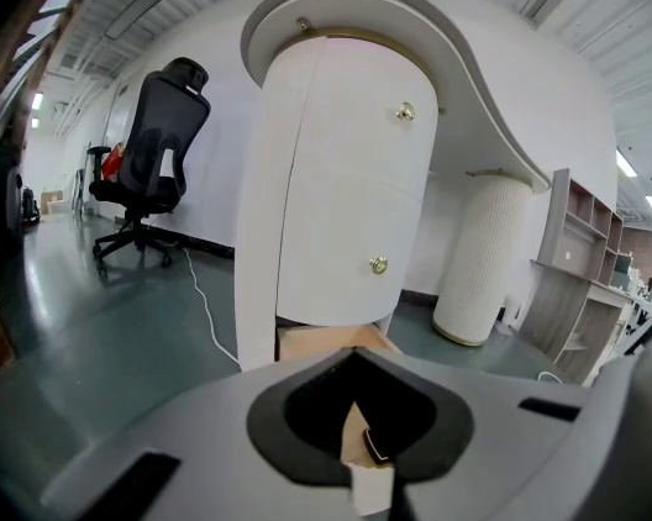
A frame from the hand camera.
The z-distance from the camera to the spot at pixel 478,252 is 57.9 cm.
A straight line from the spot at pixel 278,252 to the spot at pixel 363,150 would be 18.1 cm long.
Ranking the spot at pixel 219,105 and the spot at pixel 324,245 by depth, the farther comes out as the spot at pixel 219,105.
